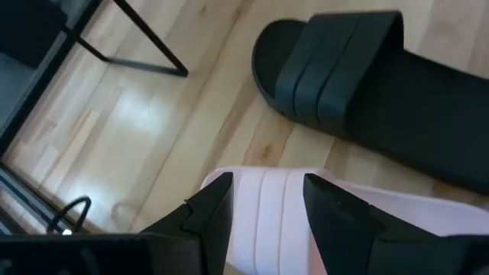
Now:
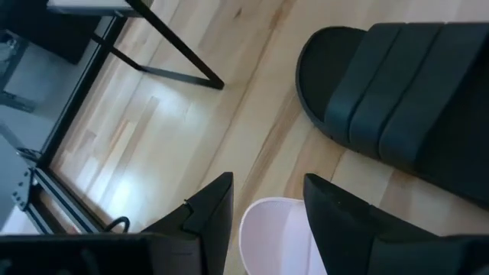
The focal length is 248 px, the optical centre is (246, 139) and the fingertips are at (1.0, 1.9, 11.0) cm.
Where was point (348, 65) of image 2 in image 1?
[293, 51]
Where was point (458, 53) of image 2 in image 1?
[373, 34]
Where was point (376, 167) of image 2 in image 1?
[320, 138]
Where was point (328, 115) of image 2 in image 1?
[277, 92]
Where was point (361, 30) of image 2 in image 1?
[303, 23]
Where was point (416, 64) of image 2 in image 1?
[343, 45]
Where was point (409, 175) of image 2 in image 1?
[346, 142]
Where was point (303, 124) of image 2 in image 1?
[259, 106]
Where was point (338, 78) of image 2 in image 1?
[286, 62]
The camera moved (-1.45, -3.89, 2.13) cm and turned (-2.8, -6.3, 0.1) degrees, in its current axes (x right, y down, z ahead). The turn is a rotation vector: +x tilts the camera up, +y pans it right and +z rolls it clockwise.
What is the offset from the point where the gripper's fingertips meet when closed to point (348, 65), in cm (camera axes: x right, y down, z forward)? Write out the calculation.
Same point in image 1: (293, 51)
Lens distortion: small
Without the rotation = (293, 51) rotated by (2.8, 6.3, -0.1) degrees = (323, 34)
Shift in y = 34 - 65 = -31 px
Pixels from centre = 34 - 139 = -105 px
Depth = (focal length × move down - pixels from centre × move ahead) / shift = (248 × (-3.89) - (-105) × 2.13) / (-31) = (-964.72 - (-223.65)) / (-31) = -741.07 / (-31) = 23.9 cm
Right of the camera = (x - centre x) × depth / focal length = (348 - 246) × 23.9 / 248 = 9.8 cm
Down from the camera = (y - centre y) × depth / focal length = (65 - 139) × 23.9 / 248 = -7.1 cm
From the fingertips = (right, down, depth) - fingertips = (9.8, -7.1, 23.9) - (1.0, 1.9, 11.0) = (8.8, -9.0, 12.9) cm
Is that point where the fingertips would close? no
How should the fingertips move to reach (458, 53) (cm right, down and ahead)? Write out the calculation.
Same point in image 1: (373, 34)
Lens distortion: small
Without the rotation = (373, 34) rotated by (2.8, 6.3, -0.1) degrees = (413, 11)
Shift in x = 413 - 458 = -45 px
Pixels from centre = 413 - 246 = 167 px
Depth = (focal length × move right - pixels from centre × move ahead) / shift = (248 × (-1.45) - 167 × 2.13) / (-45) = (-359.6 - 355.71) / (-45) = -715.31 / (-45) = 15.9 cm
Right of the camera = (x - centre x) × depth / focal length = (458 - 246) × 15.9 / 248 = 13.6 cm
Down from the camera = (y - centre y) × depth / focal length = (53 - 139) × 15.9 / 248 = -5.5 cm
From the fingertips = (right, down, depth) - fingertips = (13.6, -5.5, 15.9) - (1.0, 1.9, 11.0) = (12.6, -7.4, 4.9) cm
Is that point where the fingertips would close? no
